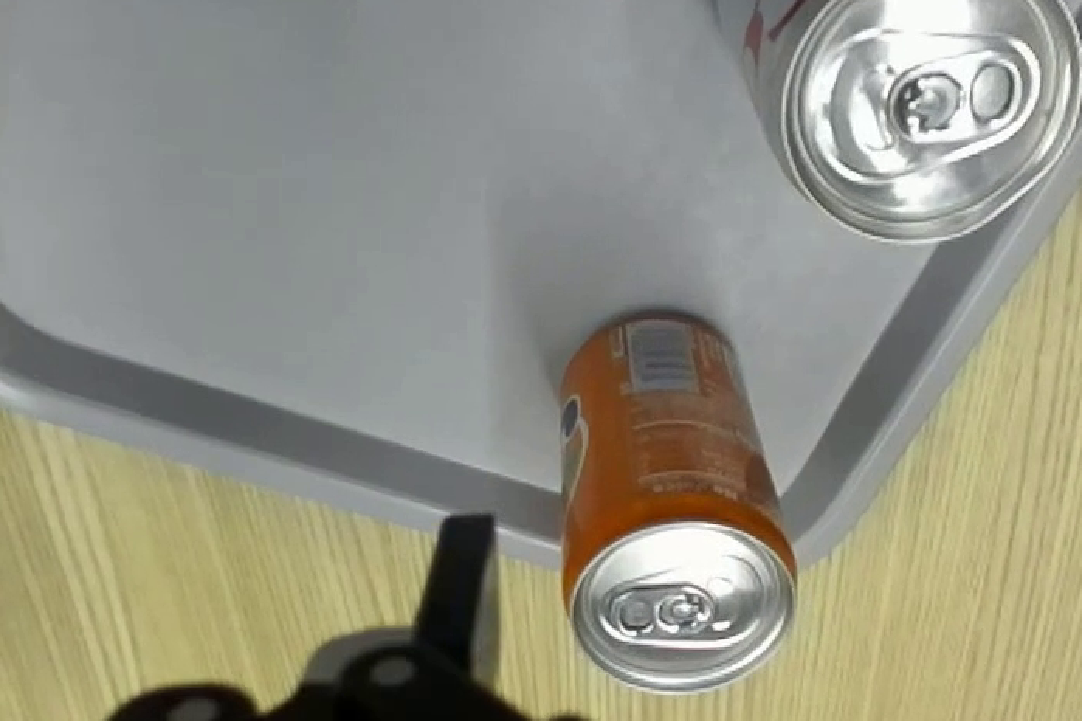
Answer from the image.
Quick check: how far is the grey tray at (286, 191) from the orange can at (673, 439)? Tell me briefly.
Approximately 132 mm.
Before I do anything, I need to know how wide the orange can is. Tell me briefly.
Probably around 53 mm.
